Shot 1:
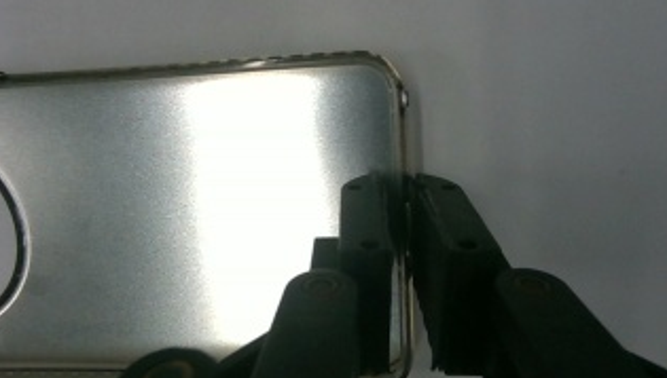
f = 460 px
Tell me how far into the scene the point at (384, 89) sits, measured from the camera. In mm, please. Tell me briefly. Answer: Roughly 106 mm from the viewpoint.
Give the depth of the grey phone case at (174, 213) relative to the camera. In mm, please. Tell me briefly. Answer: 121 mm, roughly.
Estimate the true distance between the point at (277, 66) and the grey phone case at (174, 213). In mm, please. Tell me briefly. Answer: Just about 47 mm.
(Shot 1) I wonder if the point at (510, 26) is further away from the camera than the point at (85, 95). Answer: nope
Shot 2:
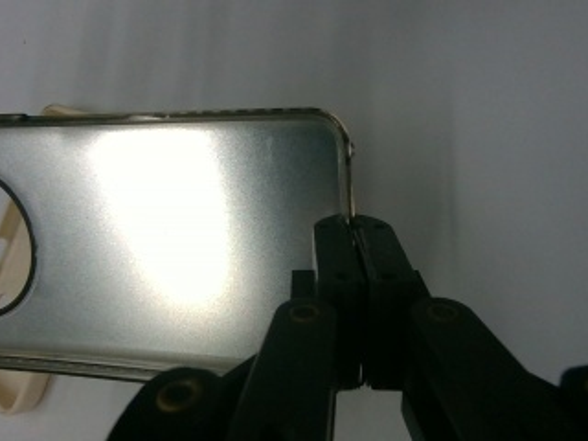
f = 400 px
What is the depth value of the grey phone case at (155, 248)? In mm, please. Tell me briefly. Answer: Roughly 100 mm.
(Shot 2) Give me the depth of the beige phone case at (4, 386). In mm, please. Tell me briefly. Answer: Depth: 230 mm.
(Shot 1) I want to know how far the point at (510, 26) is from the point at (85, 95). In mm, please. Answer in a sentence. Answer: The distance is about 105 mm.
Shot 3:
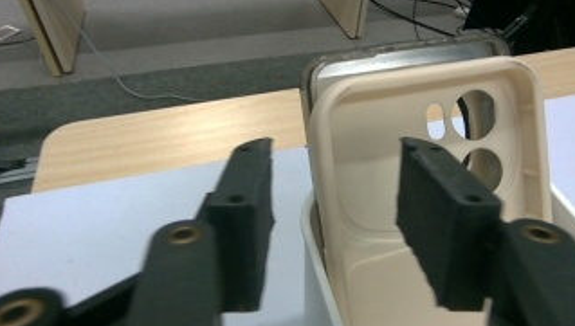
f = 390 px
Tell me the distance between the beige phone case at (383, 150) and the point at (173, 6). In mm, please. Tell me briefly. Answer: Somewhere around 2090 mm.
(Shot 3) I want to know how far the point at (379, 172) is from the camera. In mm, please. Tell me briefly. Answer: About 123 mm from the camera.
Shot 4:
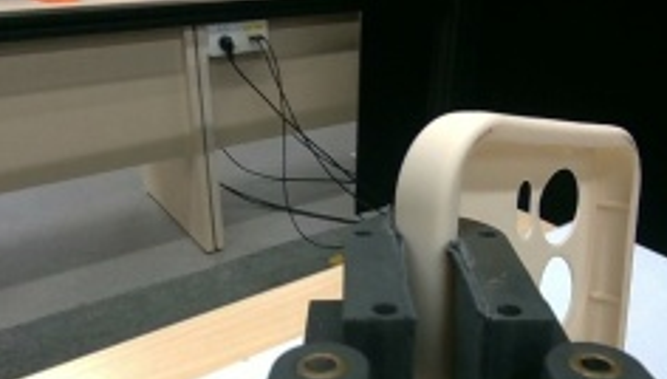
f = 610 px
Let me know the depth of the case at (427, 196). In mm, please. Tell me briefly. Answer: Depth: 106 mm.
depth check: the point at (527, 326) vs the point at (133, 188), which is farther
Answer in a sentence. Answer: That's the point at (133, 188).
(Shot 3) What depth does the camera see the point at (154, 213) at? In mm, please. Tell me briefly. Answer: Roughly 252 mm from the viewpoint.
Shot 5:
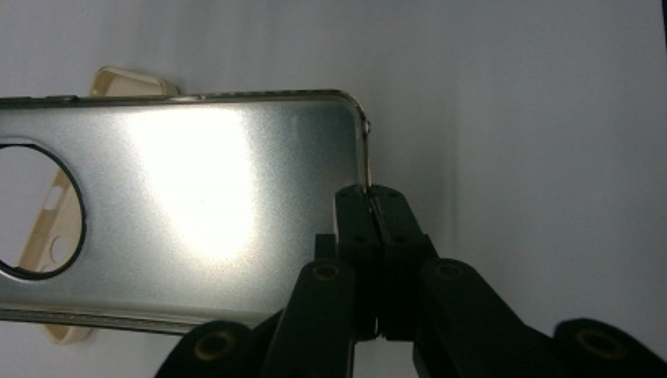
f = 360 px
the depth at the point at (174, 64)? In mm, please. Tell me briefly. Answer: Approximately 225 mm.
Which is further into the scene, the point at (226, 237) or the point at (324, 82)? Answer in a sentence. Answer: The point at (324, 82) lies farther out.
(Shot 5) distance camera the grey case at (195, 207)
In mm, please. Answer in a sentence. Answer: I'd estimate 98 mm.
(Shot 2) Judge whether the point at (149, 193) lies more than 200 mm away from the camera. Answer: nope
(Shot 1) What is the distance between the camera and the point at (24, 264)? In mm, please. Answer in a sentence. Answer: It's about 132 mm away.
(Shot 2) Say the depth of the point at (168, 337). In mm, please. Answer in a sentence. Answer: I'd estimate 103 mm.
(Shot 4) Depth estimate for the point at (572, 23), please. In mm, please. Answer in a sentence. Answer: It's roughly 1217 mm from the lens.
